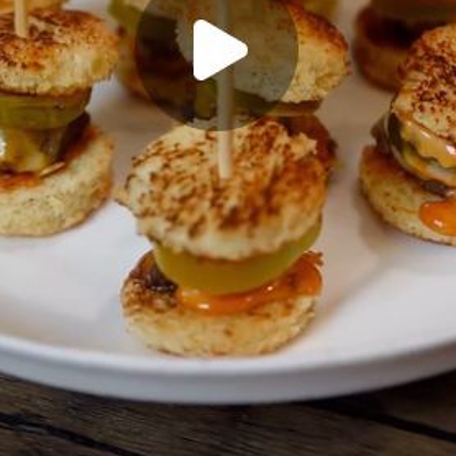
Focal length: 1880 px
Ignore everything else; how wide is the mini slider sandwich at x=225, y=241?
40 mm

Length of the bun bottom at x=209, y=328 (longest side)?
36 mm

